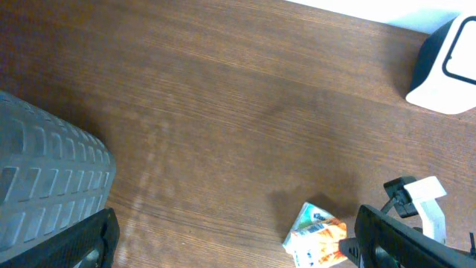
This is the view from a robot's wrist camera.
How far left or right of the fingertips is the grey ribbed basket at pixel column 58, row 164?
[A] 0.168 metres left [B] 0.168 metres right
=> A
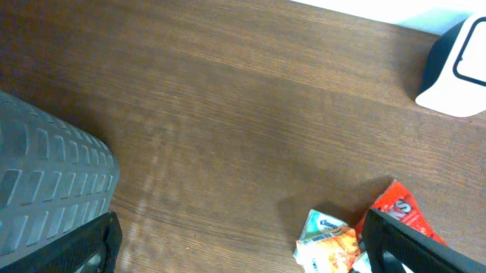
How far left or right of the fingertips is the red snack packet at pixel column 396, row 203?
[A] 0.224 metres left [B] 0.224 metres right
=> B
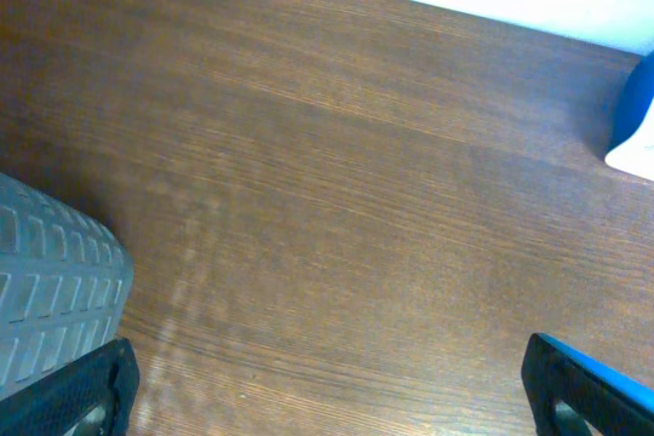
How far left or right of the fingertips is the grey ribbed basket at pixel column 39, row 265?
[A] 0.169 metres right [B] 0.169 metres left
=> B
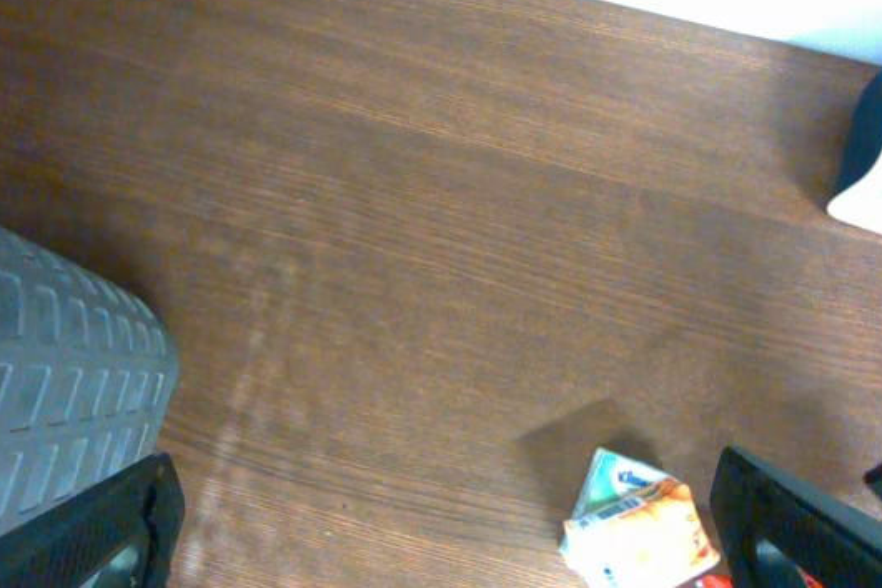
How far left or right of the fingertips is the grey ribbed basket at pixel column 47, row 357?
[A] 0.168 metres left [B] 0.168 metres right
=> A
